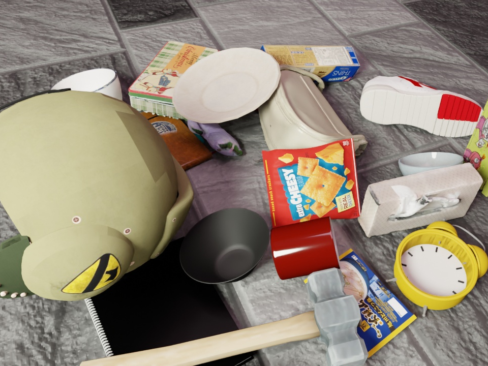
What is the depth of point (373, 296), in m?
0.621
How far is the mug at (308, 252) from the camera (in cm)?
65.9
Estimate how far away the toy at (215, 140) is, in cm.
80.1
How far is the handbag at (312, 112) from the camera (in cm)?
84.0
